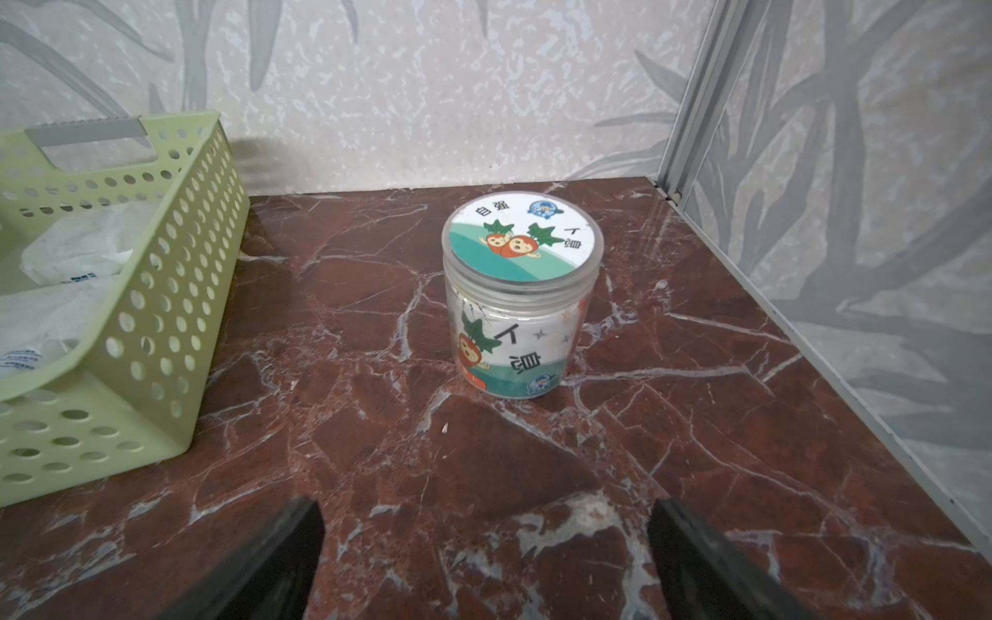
<question>Horizontally in the image, is the printed jar on the left or the right of the green perforated basket at pixel <98, 414>?
a) right
b) left</question>
<answer>a</answer>
<question>if the fingers only open to 5 centimeters, is the printed jar too wide for them?
a) Yes
b) No</question>
<answer>a</answer>
<question>in the picture, is the green perforated basket at pixel <98, 414> down or up relative to the printed jar?
a) down
b) up</question>
<answer>a</answer>
